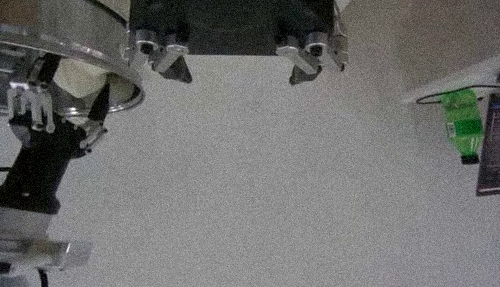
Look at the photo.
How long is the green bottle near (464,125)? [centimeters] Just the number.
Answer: 16.6
